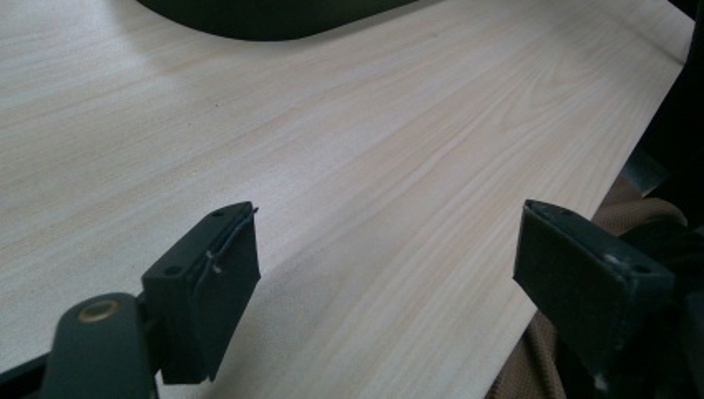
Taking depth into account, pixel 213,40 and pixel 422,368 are 178 mm apart.
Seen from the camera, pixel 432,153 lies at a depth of 189 mm.
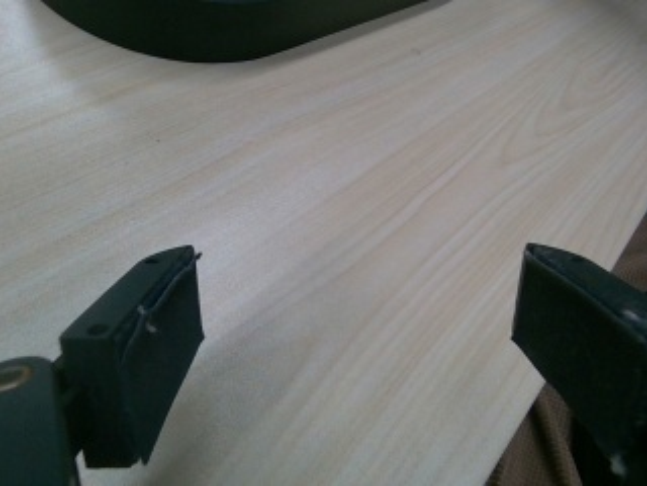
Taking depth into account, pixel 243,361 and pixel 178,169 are 75 mm apart.
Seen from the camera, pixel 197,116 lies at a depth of 177 mm.
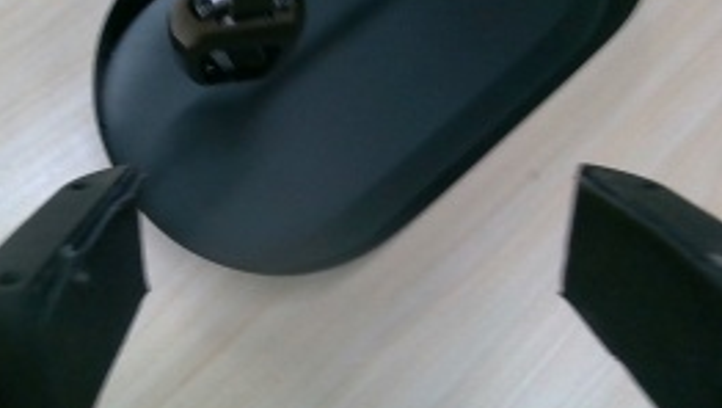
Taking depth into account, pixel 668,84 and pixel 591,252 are 284 mm apart.
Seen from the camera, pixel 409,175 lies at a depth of 285 mm.
